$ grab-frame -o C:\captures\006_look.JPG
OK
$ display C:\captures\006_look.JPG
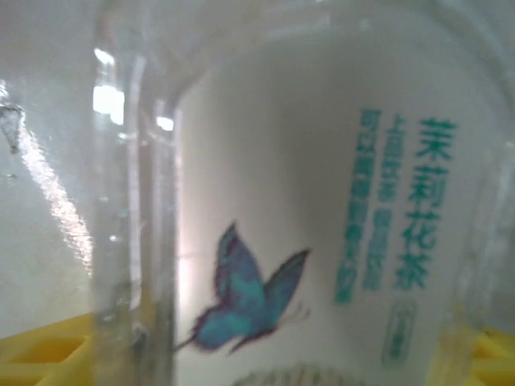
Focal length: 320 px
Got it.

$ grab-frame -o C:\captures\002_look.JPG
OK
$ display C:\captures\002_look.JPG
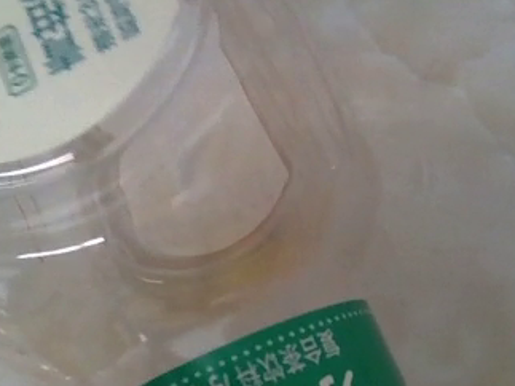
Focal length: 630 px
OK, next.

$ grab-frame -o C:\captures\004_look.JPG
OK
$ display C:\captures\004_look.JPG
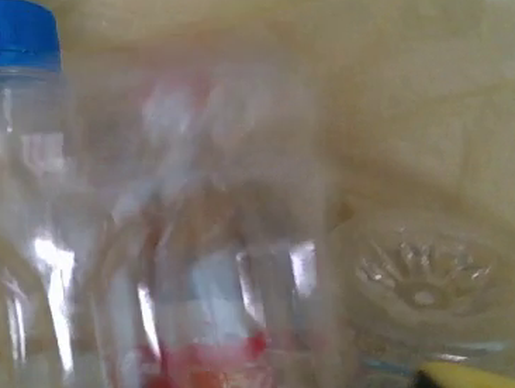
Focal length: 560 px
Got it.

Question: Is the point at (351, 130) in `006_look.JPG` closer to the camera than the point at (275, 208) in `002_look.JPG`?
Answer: yes

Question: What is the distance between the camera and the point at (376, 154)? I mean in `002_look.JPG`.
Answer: 11.8 cm

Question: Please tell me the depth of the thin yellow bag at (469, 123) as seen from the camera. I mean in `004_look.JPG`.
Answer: 15.6 cm

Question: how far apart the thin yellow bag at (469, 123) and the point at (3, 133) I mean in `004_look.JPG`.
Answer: 11.9 cm

